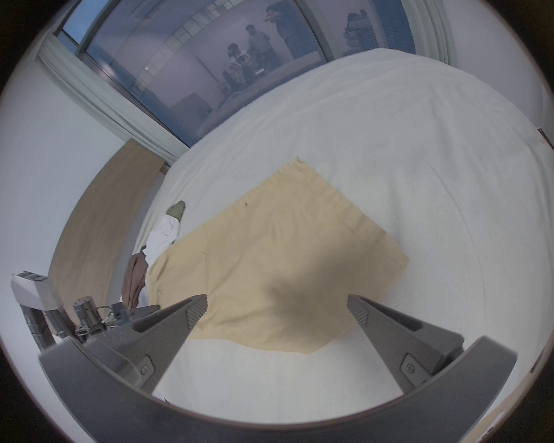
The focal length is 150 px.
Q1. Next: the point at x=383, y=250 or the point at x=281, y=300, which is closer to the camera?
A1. The point at x=383, y=250.

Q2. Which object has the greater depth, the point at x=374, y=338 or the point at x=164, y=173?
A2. The point at x=164, y=173.

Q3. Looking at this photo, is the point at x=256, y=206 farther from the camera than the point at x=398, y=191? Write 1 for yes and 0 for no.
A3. 1

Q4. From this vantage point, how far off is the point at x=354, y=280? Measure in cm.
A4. ~14.4 centimetres.

